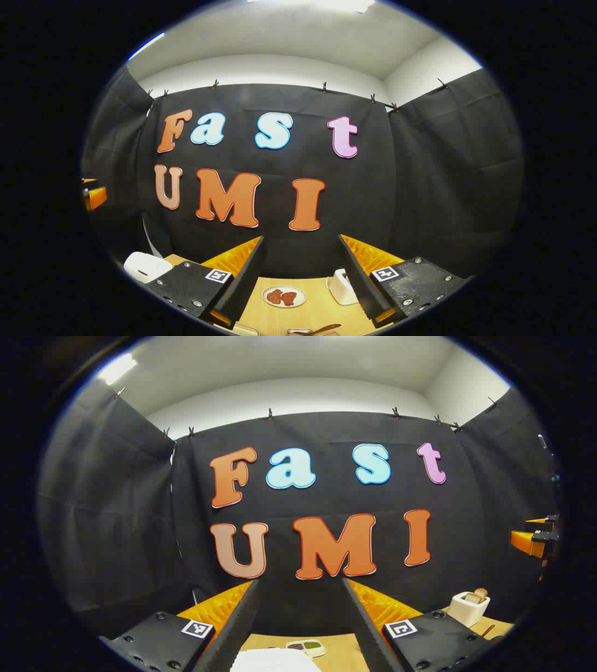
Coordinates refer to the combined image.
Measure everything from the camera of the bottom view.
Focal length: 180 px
Question: Farther one, the surface at (251, 435) or the surface at (419, 592)?
[A] the surface at (251, 435)
[B] the surface at (419, 592)
Answer: A

Question: Farther one, the surface at (204, 505) or the surface at (414, 489)?
[A] the surface at (204, 505)
[B] the surface at (414, 489)
Answer: A

Question: Farther one, the surface at (175, 553) or the surface at (309, 596)?
[A] the surface at (175, 553)
[B] the surface at (309, 596)
Answer: A

